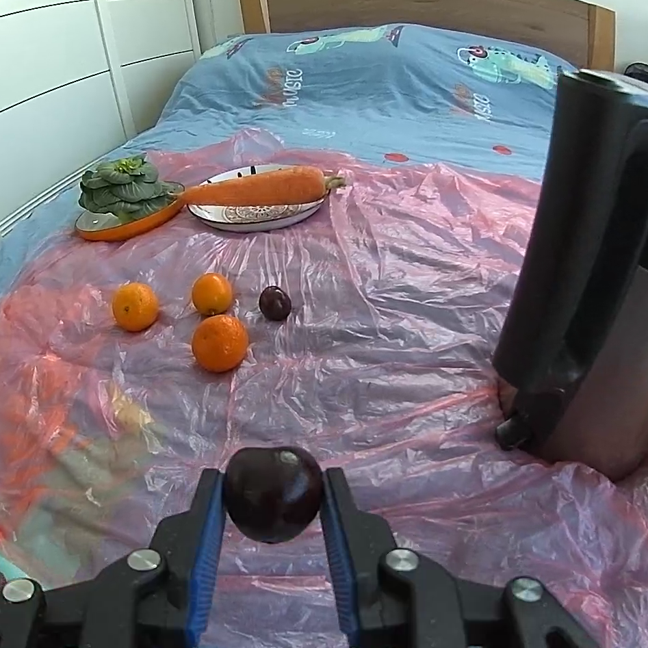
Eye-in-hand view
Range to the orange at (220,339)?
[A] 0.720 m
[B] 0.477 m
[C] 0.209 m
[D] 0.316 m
D
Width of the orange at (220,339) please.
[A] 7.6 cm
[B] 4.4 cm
B
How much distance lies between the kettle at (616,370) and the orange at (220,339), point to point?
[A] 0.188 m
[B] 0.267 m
B
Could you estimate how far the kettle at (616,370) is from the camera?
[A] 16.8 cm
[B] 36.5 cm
A
